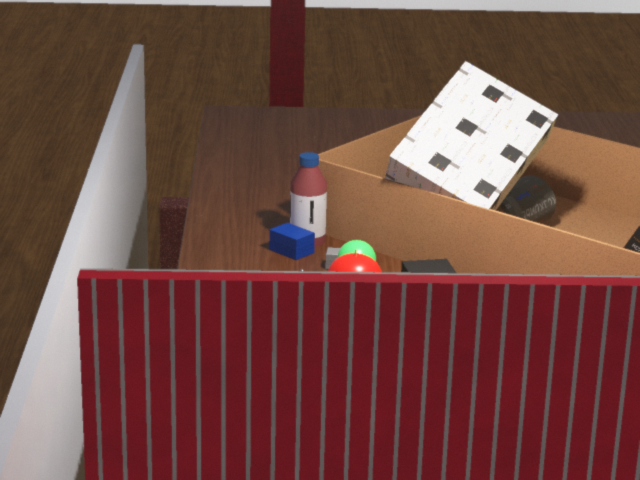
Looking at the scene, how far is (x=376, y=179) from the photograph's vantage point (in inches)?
89.04

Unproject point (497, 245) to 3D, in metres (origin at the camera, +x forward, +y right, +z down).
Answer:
(2.152, 0.254, 0.008)

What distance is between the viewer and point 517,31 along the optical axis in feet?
20.98

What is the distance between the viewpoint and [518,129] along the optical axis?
224.9 centimetres

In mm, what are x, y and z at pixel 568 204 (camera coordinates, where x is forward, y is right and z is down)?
(2502, 413, -59)

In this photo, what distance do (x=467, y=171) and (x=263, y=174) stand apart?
0.52 meters

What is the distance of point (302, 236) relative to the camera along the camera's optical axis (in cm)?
226.1

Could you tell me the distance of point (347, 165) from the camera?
2.41 metres

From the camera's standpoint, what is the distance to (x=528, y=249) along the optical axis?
2.12 metres

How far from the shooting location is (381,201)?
7.440ft

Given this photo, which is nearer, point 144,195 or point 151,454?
point 151,454

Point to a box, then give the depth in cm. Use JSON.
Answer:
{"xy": [472, 140], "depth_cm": 223.1}

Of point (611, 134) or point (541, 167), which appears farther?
point (611, 134)

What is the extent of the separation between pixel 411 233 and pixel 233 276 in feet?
3.53

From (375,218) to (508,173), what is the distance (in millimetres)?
218

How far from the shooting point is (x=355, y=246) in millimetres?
2179

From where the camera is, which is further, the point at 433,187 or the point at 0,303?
the point at 0,303

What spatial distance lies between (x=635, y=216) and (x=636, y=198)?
3.1cm
